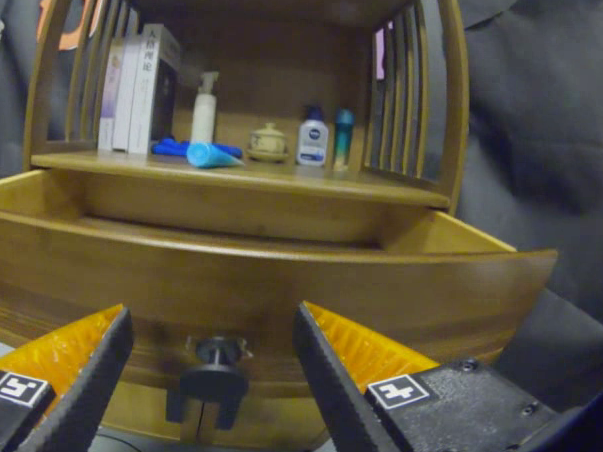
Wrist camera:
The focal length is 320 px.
- which is deeper the small bottles near (313, 142) or the countertop near (252, 177)
- the small bottles
- Work out how far the wooden drawer near (222, 284) is from the camera's viewpoint. Write numbers in words.
- fifteen centimetres
- camera-to-pixel (206, 123) minus camera-to-pixel (460, 78)? Write numbers in words.
- twenty-five centimetres
- Is pixel (80, 124) in front of pixel (30, 256), as seen from the camera?
- no
- In this picture, how far from the camera is pixel (303, 139)? Write numbers in words.
- sixty-two centimetres
- Which of these is closer to the viewer: pixel (44, 378) or pixel (192, 59)?
- pixel (44, 378)
- Please compute the straight-line distance between the wooden drawer near (222, 284) and the small bottles near (313, 142). Write numbers in words.
- fifty-three centimetres
